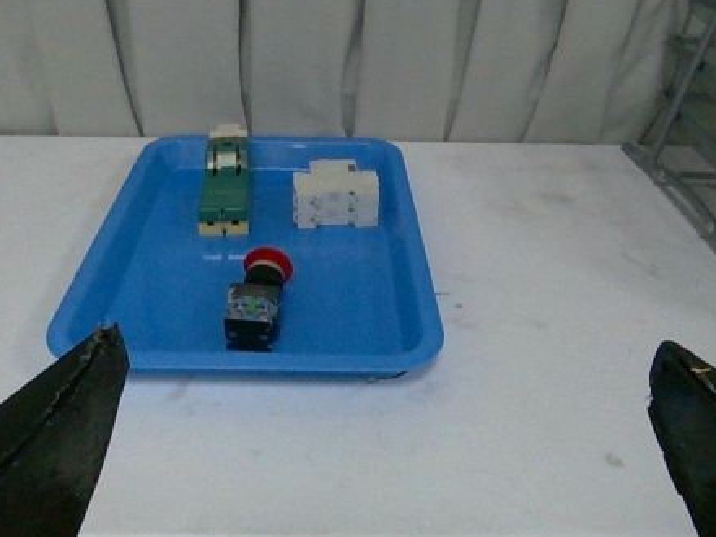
Input: How far away from the viewer does the blue tray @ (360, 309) sit (cm)? A rough figure will do. Leave out the unit.
Output: 51
